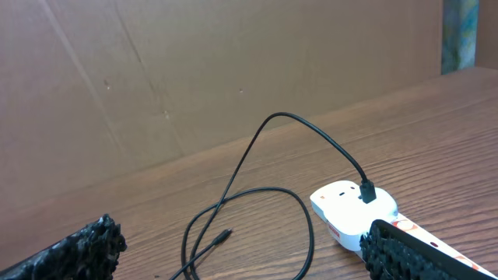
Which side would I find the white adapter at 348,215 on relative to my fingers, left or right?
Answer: I'm going with right.
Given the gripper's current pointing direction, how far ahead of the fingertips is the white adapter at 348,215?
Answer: 0.134 meters ahead.
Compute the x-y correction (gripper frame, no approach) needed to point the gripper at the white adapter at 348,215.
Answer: The gripper should go 0.105 meters right and 0.109 meters down.
